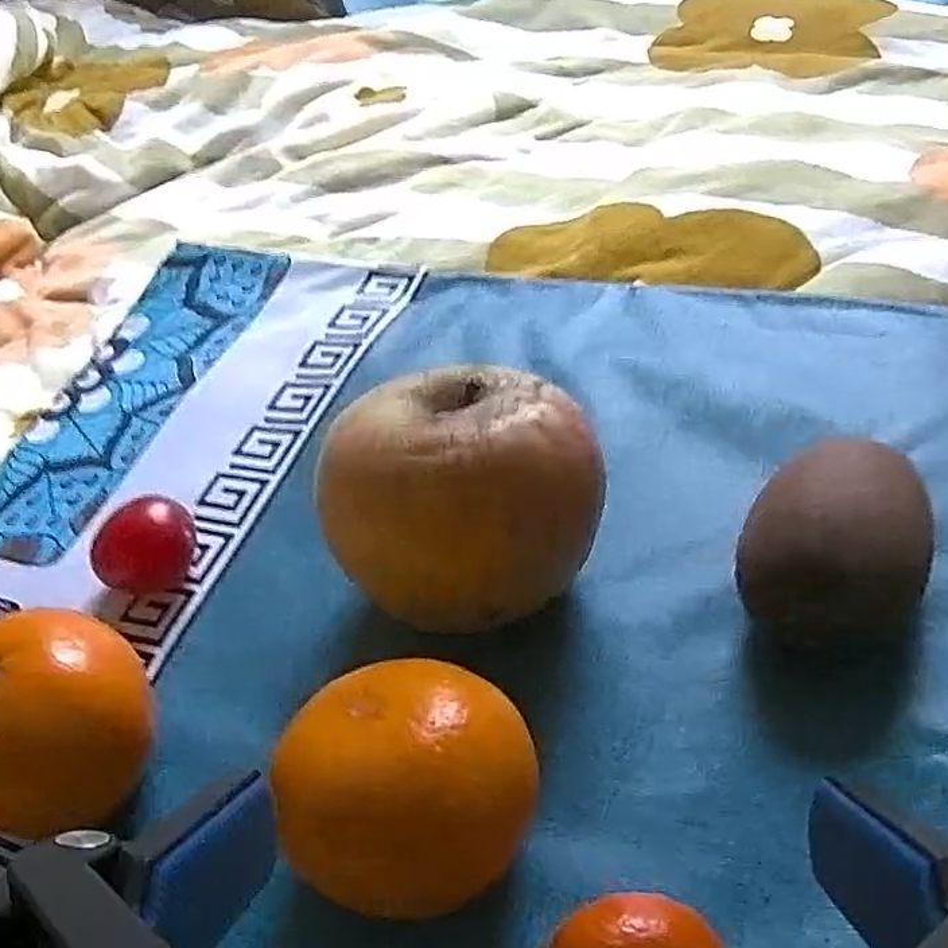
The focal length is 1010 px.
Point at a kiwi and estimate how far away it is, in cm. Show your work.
Pixel: (834, 542)
Edge pixels: (740, 532), (932, 559)
Span in pixels = sqrt((932 - 740)**2 + (559 - 532)**2) = 194 px
Physical span ~ 4.8 cm
Depth = focal length * physical span / span in pixels = 1010 * 4.8 / 194 = 25.0 cm
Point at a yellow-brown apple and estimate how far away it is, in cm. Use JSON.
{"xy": [458, 498], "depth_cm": 22.9}
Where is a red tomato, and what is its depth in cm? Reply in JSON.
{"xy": [144, 542], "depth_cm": 28.1}
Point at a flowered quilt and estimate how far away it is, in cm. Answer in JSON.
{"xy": [659, 112], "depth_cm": 90.7}
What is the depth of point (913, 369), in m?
0.31
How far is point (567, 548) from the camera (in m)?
0.24
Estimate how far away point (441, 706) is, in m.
0.20
